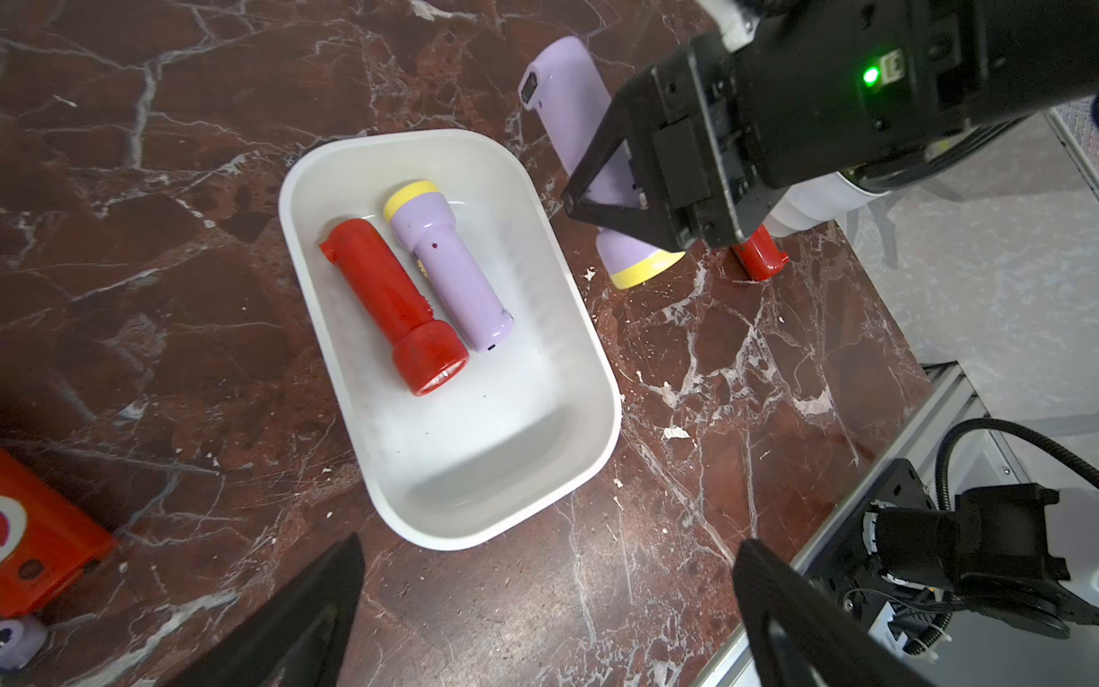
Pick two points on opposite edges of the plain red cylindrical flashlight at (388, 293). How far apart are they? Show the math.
Real span: about 12.4 cm
Endpoints: (343, 222), (445, 381)
Span in pixels = sqrt((445 - 343)^2 + (381 - 222)^2) = 189 px
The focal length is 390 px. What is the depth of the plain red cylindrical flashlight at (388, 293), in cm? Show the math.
Distance = focal length * real span / span in pixels = 390 * 12.4 / 189 = 25.6 cm
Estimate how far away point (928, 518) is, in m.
0.350
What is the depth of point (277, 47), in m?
0.315
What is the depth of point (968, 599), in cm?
31.3
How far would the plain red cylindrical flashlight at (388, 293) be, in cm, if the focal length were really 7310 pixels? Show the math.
Distance = focal length * real span / span in pixels = 7310 * 12.4 / 189 = 479.6 cm
